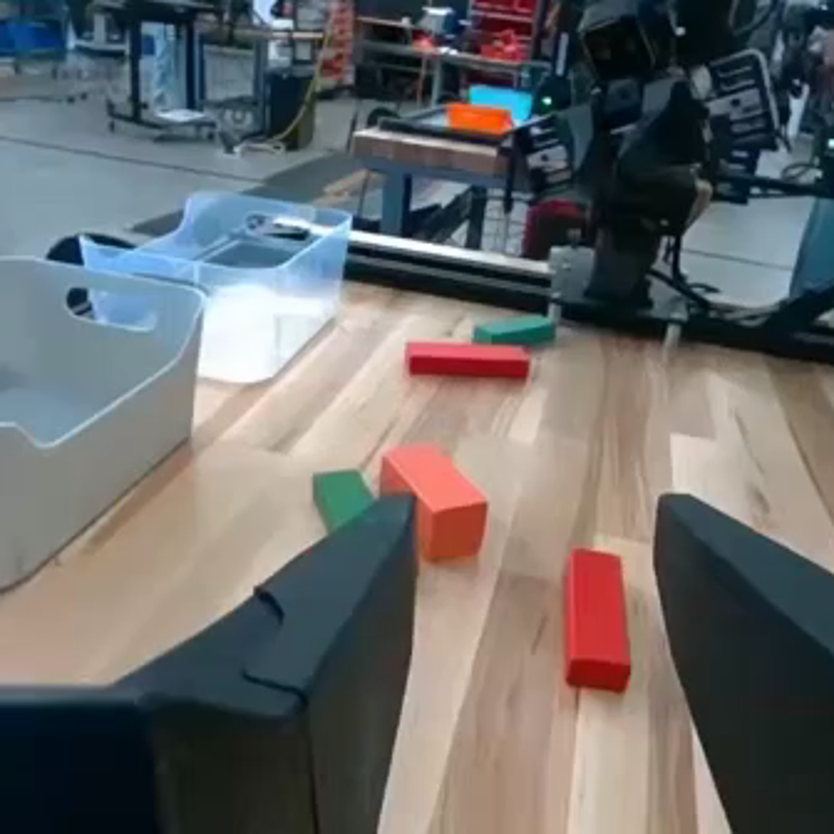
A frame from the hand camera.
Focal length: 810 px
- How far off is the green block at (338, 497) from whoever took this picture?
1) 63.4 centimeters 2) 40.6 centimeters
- 2) 40.6 centimeters
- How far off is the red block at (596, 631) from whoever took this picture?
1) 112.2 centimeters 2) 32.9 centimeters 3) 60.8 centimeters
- 2) 32.9 centimeters
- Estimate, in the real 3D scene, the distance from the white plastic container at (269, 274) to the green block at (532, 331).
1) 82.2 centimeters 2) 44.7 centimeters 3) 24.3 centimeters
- 3) 24.3 centimeters
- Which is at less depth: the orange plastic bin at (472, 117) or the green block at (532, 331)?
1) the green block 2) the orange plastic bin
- 1) the green block
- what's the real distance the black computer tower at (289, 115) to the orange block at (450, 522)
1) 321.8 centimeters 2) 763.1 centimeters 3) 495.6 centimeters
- 3) 495.6 centimeters
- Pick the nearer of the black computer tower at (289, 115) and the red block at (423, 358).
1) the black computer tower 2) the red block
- 2) the red block
